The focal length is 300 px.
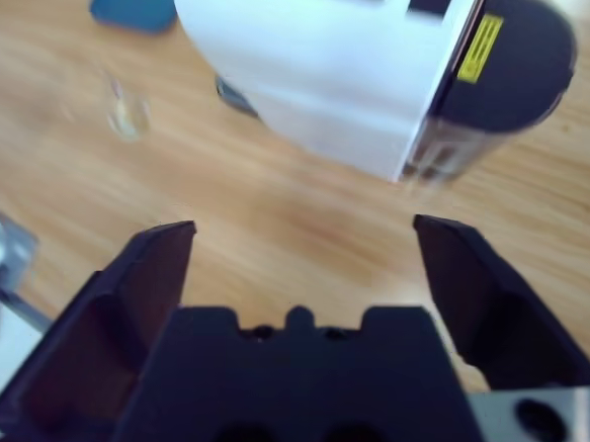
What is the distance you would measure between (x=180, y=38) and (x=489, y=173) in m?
0.460

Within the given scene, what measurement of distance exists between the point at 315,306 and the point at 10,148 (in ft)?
1.869

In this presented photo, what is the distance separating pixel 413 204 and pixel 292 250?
155 millimetres

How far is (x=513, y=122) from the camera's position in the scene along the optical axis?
0.615 feet

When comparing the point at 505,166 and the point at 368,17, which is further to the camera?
the point at 505,166

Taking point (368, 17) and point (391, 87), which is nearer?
point (368, 17)

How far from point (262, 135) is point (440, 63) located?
0.271 m

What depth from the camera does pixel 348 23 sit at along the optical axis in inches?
6.98

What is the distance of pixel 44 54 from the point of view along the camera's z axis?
51.9 centimetres

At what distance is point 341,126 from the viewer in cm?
26.7

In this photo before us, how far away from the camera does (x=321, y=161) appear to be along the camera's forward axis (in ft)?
1.265

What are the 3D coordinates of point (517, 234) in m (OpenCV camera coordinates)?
(0.245, 0.014, 0.326)

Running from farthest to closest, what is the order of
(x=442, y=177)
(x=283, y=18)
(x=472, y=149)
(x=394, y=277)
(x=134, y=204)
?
(x=134, y=204) → (x=394, y=277) → (x=442, y=177) → (x=472, y=149) → (x=283, y=18)

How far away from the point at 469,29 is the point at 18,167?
0.641 meters

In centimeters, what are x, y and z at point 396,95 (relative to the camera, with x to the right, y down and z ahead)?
(6.5, -8.1, 19.7)

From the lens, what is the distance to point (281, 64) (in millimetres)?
221

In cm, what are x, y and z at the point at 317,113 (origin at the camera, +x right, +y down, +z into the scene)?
(1.9, -9.2, 26.4)

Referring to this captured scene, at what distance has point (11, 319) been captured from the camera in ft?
1.508

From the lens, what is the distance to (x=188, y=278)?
403 millimetres

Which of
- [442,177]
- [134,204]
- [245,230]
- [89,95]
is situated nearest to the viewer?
[442,177]

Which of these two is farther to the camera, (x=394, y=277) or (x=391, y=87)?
(x=394, y=277)

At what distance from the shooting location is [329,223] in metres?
0.372

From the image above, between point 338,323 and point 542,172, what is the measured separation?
28.5cm
